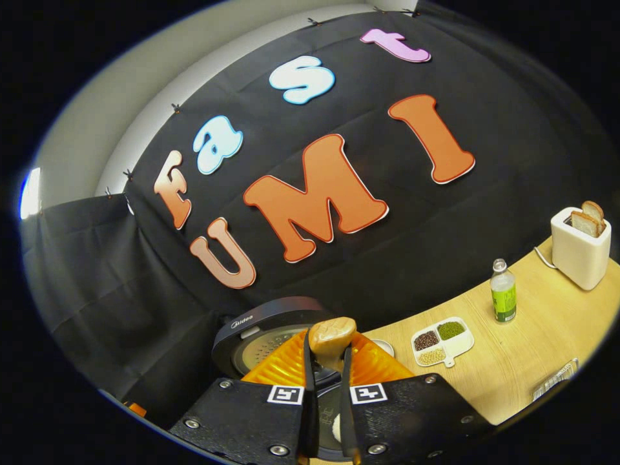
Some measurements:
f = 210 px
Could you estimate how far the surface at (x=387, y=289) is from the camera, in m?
The range from the camera to the surface at (x=387, y=289) is 0.636 m.
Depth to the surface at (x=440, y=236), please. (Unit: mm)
The surface at (x=440, y=236) appears at a camera distance of 542 mm.
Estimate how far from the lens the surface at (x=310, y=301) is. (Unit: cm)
From the viewpoint of this photo, the surface at (x=310, y=301) is 25.8 cm away.
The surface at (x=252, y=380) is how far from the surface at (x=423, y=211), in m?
The direct distance between the surface at (x=423, y=211) and the surface at (x=252, y=380) works out to 0.610 m.
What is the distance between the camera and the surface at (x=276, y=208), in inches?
The camera is separated from the surface at (x=276, y=208) by 25.8 in.
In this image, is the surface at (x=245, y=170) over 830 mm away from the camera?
Nope.
